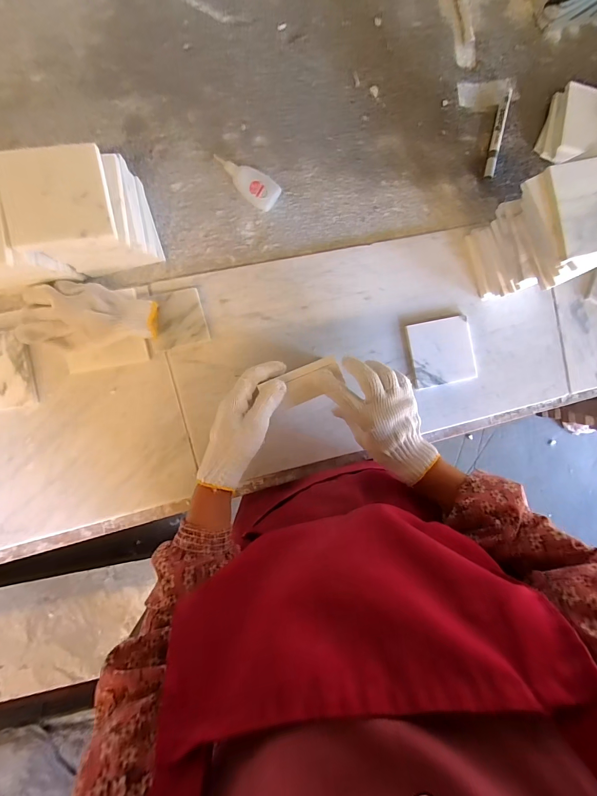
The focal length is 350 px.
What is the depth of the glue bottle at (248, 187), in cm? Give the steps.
Edges: (214, 156), (274, 206)
Real size across the line of sight ≈ 11.2 cm
Size in pixels = √((274 - 214)² + (206 - 156)²) = 78 px
Distance from the camera = focal length × real size / size in pixels = 350 × 11.2 / 78 = 50.3 cm
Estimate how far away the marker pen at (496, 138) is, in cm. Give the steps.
Edges: (509, 87), (488, 179)
Real size across the line of sight ≈ 14.8 cm
Size in pixels = √((509 - 488)² + (179 - 87)²) = 94 px
Distance from the camera = focal length × real size / size in pixels = 350 × 14.8 / 94 = 55.1 cm
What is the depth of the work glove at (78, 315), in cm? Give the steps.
Edges: (22, 311), (155, 323)
Real size across the line of sight ≈ 17.4 cm
Size in pixels = √((155 - 22)² + (323 - 311)²) = 134 px
Distance from the camera = focal length × real size / size in pixels = 350 × 17.4 / 134 = 45.4 cm
